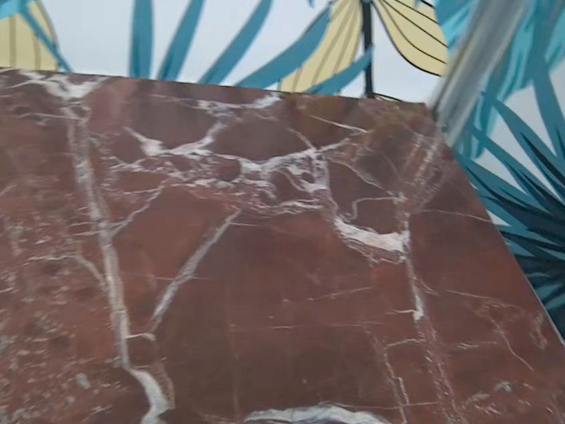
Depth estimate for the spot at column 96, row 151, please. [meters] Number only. 0.376
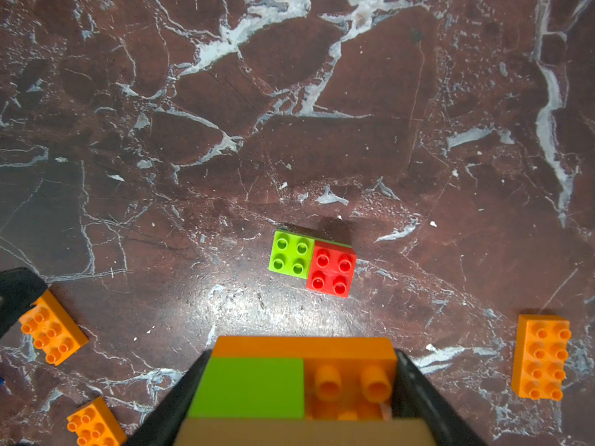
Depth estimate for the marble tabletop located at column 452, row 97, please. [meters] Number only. 0.187
